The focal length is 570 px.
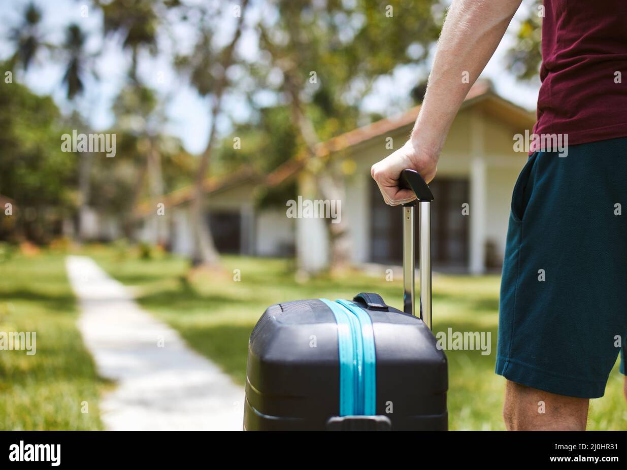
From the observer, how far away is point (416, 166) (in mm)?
1381

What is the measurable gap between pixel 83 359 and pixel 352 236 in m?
11.4

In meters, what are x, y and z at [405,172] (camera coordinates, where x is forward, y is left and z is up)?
(1.35, -0.22, 0.15)

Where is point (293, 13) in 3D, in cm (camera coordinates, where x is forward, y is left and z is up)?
(1360, 47, 525)

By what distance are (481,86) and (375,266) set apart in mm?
5237

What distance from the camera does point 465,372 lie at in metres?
4.40

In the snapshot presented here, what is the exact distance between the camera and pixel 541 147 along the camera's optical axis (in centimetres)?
131

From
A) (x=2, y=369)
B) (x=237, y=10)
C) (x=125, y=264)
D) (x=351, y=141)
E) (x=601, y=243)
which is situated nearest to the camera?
(x=601, y=243)

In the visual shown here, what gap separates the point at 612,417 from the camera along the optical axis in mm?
3129

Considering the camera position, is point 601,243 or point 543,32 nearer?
point 601,243

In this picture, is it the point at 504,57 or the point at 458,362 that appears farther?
the point at 504,57

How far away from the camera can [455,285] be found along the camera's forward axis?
11.6m

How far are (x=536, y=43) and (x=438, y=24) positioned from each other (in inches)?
36.4

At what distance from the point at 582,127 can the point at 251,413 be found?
952 mm

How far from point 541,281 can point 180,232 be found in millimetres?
29408

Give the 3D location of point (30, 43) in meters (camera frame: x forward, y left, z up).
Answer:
(33.04, 16.28, 11.01)

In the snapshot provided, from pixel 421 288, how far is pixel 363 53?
9.03 m

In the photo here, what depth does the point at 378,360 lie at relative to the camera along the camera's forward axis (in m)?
1.16

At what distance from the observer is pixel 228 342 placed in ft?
18.8

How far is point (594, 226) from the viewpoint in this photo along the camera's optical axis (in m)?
1.19

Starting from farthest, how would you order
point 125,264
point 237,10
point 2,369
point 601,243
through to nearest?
1. point 125,264
2. point 237,10
3. point 2,369
4. point 601,243

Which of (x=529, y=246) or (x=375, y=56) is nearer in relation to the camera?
(x=529, y=246)

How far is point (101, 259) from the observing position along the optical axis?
24.4 meters
